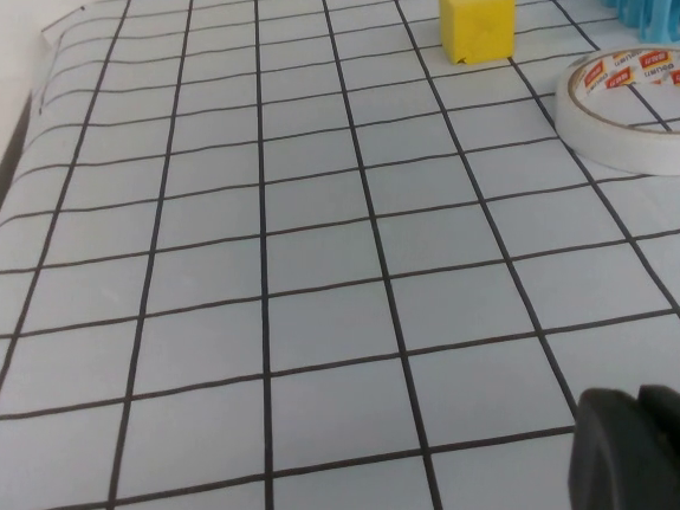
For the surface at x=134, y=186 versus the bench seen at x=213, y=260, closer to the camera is the bench seen at x=213, y=260.
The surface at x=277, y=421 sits 263 mm from the camera.
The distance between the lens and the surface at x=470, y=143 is 392 mm.
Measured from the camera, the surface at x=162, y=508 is 242 mm away.
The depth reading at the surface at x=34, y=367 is 300 mm.
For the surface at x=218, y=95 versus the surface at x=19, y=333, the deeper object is the surface at x=218, y=95.
